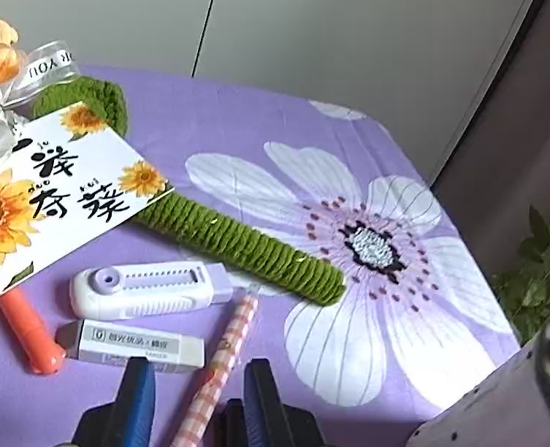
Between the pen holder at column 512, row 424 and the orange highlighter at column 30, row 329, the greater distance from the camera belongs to the orange highlighter.
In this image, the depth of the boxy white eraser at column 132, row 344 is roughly 18.0 cm.
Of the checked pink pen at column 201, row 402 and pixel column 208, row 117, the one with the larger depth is pixel column 208, row 117.
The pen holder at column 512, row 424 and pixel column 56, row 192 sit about 22.8 cm from each other.
